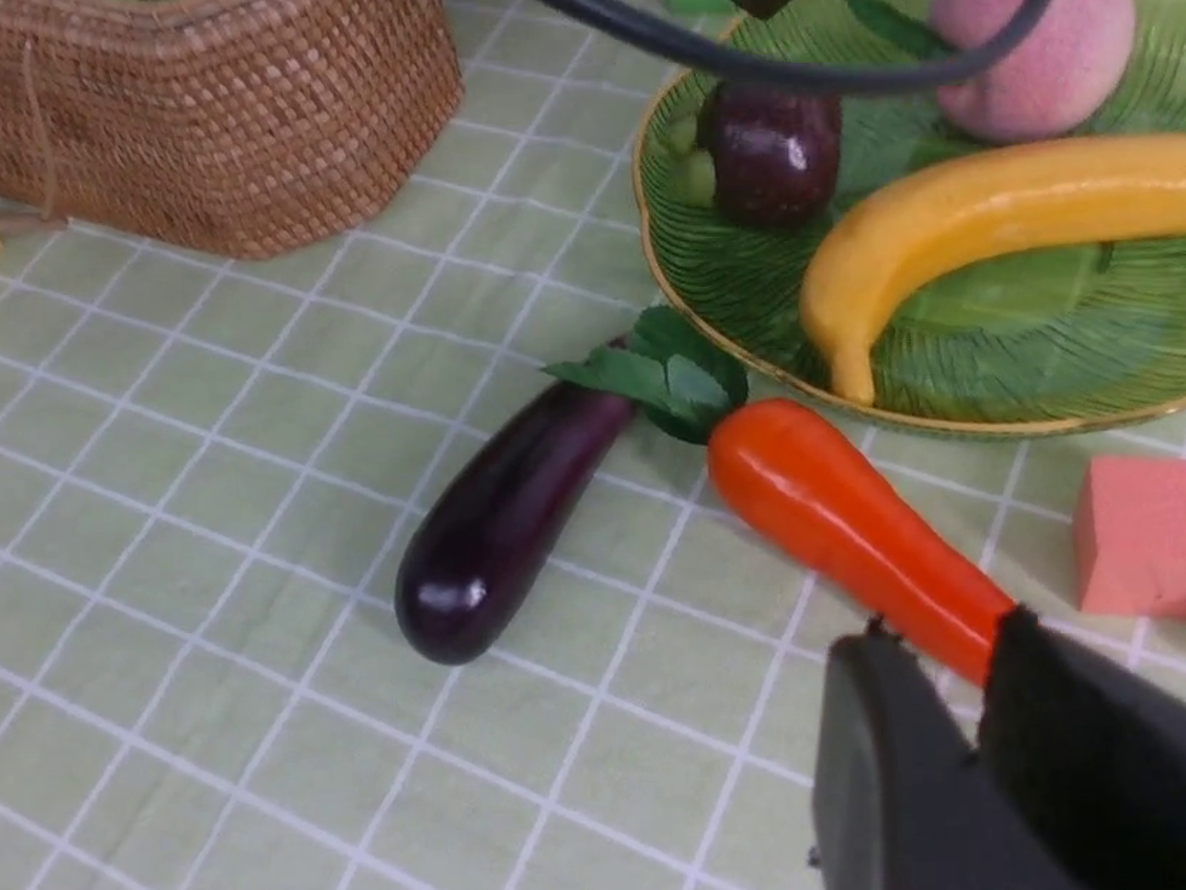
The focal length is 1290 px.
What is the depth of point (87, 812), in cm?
44.3
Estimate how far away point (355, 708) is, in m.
0.443
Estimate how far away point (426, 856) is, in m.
0.408
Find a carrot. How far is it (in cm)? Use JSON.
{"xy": [838, 524], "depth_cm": 41.5}
